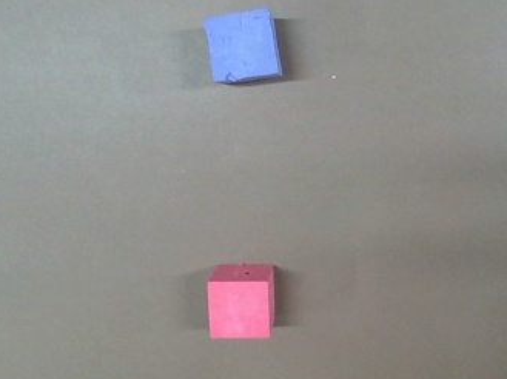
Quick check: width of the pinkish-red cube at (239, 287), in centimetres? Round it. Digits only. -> 7
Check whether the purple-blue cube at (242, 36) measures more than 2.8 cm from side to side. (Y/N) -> Y.
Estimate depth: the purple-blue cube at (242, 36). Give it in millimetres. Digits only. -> 543
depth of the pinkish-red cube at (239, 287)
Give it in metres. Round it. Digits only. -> 0.59
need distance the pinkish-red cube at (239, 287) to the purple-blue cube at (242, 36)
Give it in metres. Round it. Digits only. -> 0.24
